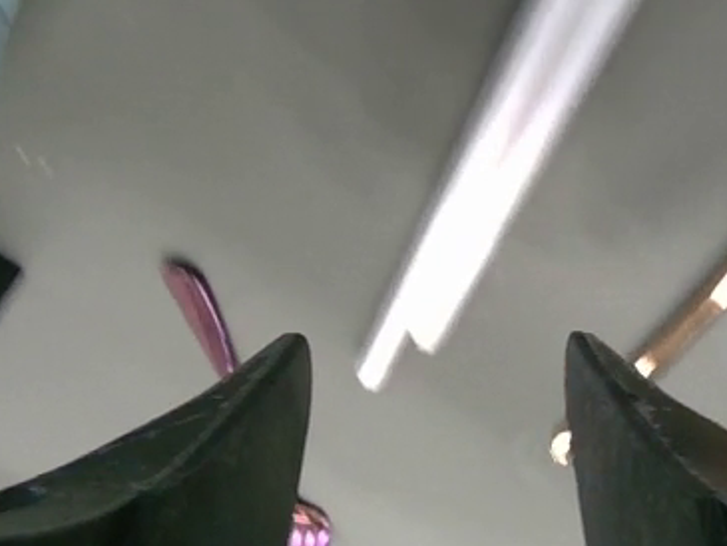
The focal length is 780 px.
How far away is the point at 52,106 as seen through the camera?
0.556 feet

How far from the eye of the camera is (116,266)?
215 millimetres

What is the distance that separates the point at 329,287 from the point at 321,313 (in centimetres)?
1.4

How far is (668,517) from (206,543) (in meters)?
0.049

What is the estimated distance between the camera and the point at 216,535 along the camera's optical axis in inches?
3.54

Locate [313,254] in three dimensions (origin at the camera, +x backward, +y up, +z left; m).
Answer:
(-0.187, 0.005, 0.011)

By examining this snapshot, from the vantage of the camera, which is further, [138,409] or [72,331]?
[138,409]

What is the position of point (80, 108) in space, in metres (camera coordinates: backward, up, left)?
(-0.168, 0.034, 0.058)

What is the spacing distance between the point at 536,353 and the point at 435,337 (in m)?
0.026

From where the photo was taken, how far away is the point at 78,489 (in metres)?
0.080

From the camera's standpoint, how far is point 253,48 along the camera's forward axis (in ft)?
0.463

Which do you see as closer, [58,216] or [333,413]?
[58,216]

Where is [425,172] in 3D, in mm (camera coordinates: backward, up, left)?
(-154, 20, -12)

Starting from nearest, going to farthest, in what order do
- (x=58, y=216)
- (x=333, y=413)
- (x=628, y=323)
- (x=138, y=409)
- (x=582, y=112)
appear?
(x=582, y=112)
(x=628, y=323)
(x=58, y=216)
(x=333, y=413)
(x=138, y=409)

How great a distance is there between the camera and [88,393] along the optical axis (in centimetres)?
29.4

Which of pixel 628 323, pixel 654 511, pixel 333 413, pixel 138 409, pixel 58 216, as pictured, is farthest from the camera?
pixel 138 409

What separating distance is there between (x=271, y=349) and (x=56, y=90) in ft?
0.249

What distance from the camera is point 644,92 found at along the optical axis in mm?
124

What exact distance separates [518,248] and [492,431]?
8.9 cm

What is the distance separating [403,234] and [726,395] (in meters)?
0.092

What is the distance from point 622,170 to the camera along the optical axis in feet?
0.456

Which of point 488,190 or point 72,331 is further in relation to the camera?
point 72,331

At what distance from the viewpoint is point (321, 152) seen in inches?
6.22
